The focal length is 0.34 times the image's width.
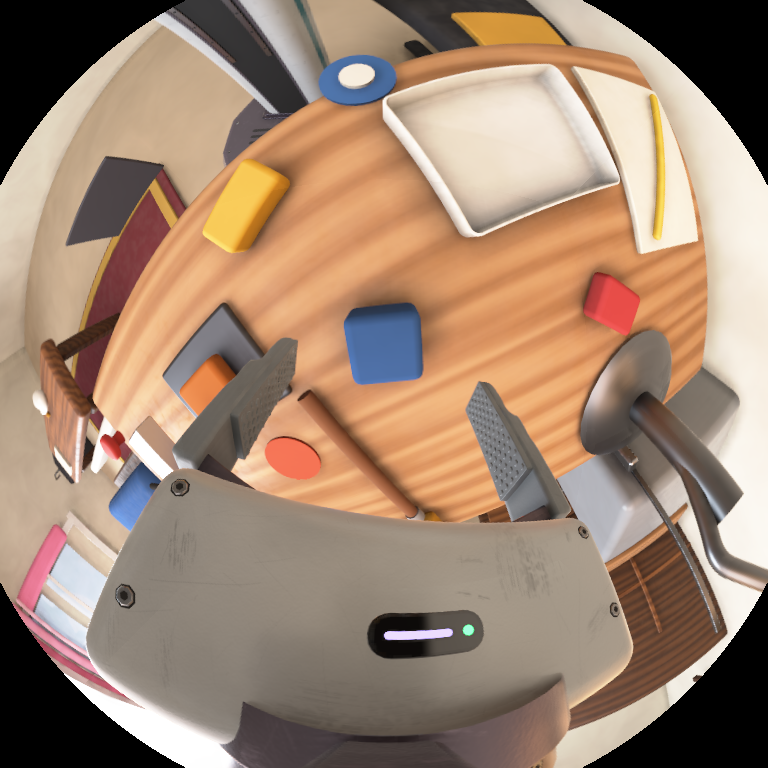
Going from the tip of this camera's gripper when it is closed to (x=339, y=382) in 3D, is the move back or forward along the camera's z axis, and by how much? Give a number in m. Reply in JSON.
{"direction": "forward", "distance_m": 0.160}

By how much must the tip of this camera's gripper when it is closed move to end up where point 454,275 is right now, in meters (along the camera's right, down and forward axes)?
(0.070, -0.107, 0.098)

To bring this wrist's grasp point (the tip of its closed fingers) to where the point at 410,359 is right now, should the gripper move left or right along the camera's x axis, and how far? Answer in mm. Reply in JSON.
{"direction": "right", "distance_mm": 22}

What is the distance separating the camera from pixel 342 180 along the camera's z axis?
0.646 feet

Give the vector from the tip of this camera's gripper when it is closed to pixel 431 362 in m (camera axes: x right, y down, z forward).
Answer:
(0.052, -0.021, 0.147)

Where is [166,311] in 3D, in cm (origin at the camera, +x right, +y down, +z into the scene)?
(-29.2, -9.7, 25.5)

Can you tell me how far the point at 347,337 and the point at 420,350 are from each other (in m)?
0.067

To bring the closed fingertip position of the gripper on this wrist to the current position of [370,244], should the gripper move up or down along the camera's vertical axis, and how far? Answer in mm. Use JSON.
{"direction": "up", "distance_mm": 133}

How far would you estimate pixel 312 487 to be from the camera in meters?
0.406

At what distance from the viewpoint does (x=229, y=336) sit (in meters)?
0.263

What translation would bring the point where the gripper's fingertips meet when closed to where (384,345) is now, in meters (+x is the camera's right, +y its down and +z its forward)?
(-0.002, -0.031, 0.084)

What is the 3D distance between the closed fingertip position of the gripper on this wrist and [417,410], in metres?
0.188

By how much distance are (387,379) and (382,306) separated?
0.233ft

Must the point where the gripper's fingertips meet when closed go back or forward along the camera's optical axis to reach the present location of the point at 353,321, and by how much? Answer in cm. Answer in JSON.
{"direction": "forward", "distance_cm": 7.6}

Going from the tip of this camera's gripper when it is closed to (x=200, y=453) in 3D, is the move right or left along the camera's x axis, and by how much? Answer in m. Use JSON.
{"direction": "left", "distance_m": 0.052}

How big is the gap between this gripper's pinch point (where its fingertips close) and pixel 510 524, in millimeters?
107

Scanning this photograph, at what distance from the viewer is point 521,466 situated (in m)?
0.090

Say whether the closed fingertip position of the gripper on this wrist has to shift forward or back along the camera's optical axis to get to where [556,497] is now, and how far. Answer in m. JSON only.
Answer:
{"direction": "back", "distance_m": 0.073}

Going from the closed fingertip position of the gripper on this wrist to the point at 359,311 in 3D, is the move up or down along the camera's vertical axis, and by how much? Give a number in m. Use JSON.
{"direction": "up", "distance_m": 0.064}

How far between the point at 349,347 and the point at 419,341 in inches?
2.51
